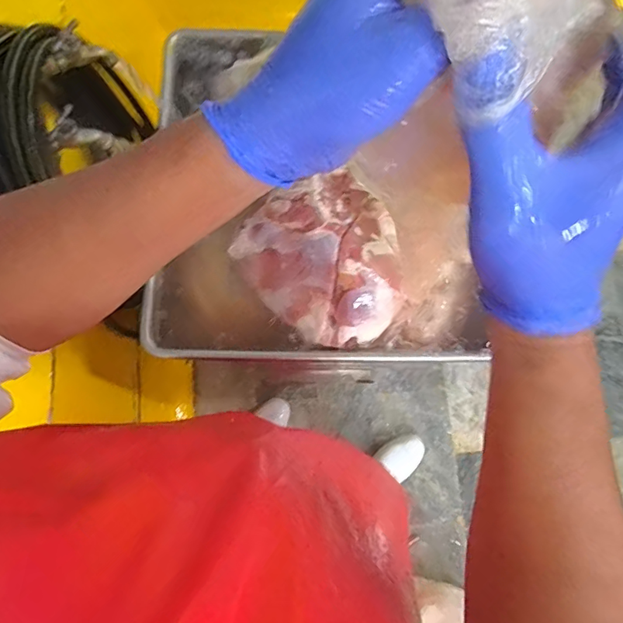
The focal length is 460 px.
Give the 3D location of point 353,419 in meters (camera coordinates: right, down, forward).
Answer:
(0.132, 0.336, 1.434)

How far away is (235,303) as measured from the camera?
85.9cm

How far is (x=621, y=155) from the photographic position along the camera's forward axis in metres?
0.186

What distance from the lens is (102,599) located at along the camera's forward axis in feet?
0.550

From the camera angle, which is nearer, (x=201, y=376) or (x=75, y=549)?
(x=75, y=549)

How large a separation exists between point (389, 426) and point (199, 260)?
2.899ft

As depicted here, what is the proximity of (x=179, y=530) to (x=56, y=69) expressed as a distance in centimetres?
74.5

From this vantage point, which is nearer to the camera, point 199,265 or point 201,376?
point 199,265

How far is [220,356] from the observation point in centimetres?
79.5

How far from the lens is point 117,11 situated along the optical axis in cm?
106.1

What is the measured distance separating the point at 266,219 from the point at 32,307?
0.560m

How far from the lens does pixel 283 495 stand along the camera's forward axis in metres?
0.289

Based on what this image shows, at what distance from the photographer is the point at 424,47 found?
177 mm

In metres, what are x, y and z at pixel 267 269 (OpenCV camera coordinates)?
(-0.077, -0.075, 0.816)

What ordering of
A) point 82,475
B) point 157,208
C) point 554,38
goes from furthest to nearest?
point 157,208 > point 82,475 > point 554,38

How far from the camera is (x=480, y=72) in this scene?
0.165 m

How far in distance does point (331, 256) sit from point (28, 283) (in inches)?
21.42

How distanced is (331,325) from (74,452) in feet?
1.906

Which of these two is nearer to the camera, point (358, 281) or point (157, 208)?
point (157, 208)

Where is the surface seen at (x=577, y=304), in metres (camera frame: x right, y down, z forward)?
(0.122, -0.003, 0.211)

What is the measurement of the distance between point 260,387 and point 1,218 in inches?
48.56

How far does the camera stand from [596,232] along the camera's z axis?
19.7 centimetres

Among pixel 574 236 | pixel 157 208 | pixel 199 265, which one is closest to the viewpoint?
pixel 574 236
